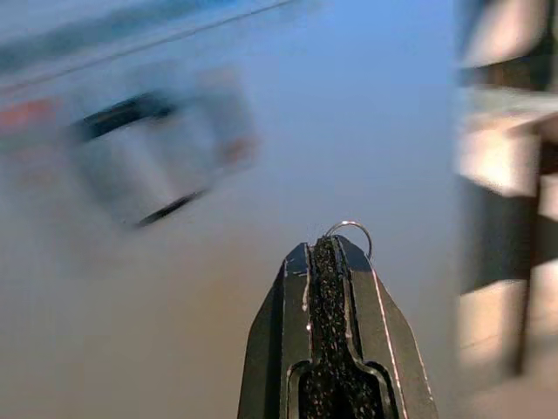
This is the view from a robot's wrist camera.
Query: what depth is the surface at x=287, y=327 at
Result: 7.1 cm.
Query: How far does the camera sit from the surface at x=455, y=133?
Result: 29.7 cm.
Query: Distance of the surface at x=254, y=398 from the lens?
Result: 6.2 cm.
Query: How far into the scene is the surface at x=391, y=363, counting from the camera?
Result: 6.3 cm.
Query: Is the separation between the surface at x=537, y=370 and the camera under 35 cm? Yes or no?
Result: No.
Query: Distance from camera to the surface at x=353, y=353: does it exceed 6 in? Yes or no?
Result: No.
